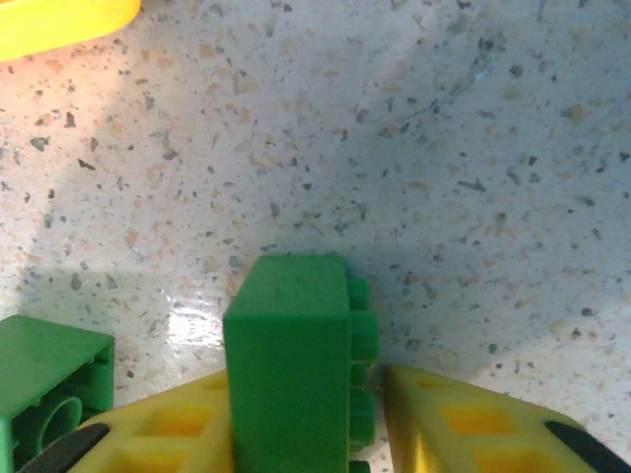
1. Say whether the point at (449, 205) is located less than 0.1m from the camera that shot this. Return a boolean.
true
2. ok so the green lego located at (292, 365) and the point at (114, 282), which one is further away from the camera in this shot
The point at (114, 282) is further.
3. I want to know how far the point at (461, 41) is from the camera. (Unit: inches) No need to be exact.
3in.
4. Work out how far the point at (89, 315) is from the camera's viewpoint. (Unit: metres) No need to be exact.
Maybe 0.10m.
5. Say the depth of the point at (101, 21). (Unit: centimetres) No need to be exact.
Somewhere near 7cm.
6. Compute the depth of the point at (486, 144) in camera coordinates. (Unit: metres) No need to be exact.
Its depth is about 0.08m.
